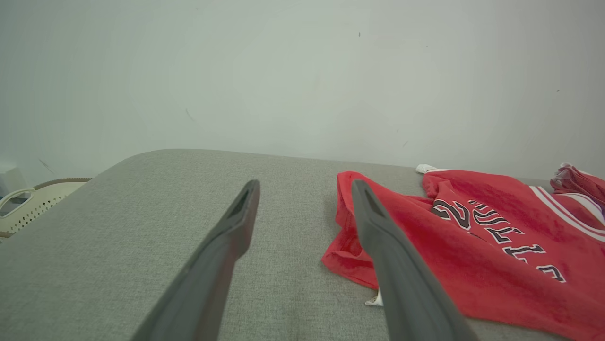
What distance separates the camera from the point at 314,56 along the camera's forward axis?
1.660 ft

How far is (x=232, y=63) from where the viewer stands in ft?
1.666

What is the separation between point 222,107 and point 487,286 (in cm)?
54.9

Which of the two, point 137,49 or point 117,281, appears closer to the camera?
point 117,281

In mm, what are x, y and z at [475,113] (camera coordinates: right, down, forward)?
(439, -123, 565)

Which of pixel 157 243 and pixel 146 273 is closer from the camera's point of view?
pixel 146 273

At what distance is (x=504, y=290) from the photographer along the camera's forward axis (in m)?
0.191

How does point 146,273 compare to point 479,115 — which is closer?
point 146,273

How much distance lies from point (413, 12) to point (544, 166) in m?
0.591

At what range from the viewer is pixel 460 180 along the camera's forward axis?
34.2cm

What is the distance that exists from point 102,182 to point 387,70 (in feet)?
1.876

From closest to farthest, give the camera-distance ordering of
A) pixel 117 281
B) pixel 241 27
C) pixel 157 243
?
pixel 117 281
pixel 157 243
pixel 241 27

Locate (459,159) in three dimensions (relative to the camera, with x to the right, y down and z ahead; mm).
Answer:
(431, -8, 618)

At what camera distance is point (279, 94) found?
53.6cm

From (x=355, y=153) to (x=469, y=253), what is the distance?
16.21 inches

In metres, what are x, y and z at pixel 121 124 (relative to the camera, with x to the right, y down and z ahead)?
(-0.440, -0.094, 0.555)

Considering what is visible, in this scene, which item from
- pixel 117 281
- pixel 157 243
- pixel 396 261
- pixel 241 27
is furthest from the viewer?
pixel 241 27

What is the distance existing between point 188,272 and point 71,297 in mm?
198

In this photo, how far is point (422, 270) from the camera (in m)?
0.062

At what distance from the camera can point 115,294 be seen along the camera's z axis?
0.174m

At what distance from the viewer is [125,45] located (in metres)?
0.488

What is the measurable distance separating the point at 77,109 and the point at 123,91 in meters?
0.136

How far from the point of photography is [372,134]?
1.910ft
